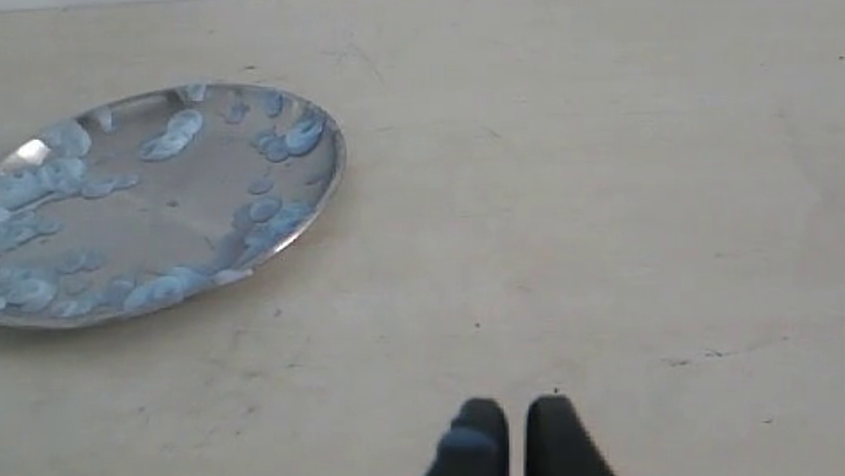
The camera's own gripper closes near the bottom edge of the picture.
[INFO] the steel plate @ (x=138, y=199) fingertip range: 411 millimetres.
